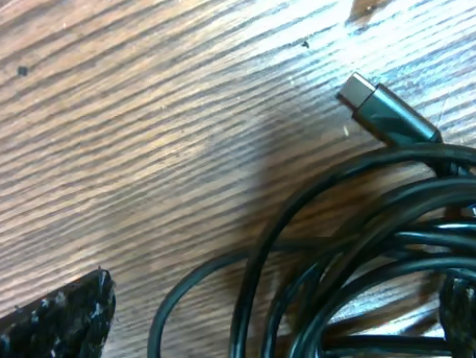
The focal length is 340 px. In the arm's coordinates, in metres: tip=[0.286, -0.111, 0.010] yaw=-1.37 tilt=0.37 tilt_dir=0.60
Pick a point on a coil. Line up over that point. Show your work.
Coil: at (416, 244)
Spot straight below the gripper: (284, 272)
Offset right in the picture ≈ 0.041 m
Offset up in the picture ≈ 0.010 m
Picture right, in the arm's axes = (cos(yaw), sin(yaw)) = (cos(-1.37), sin(-1.37)) = (0.199, -0.980)
Picture up, in the arm's axes = (-sin(yaw), cos(yaw)) = (0.980, 0.199)
Move = offset right * picture right + offset up * picture up = 0.041 * (0.199, -0.980) + 0.010 * (0.980, 0.199) = (0.018, -0.038) m
Target = tip + move = (0.286, -0.111) + (0.018, -0.038) = (0.304, -0.149) m
Distance to move = sqrt(0.018^2 + (-0.038)^2) = 0.042 m
Lined up already (within 0.02 m)? 0.042 >= 0.02, so no
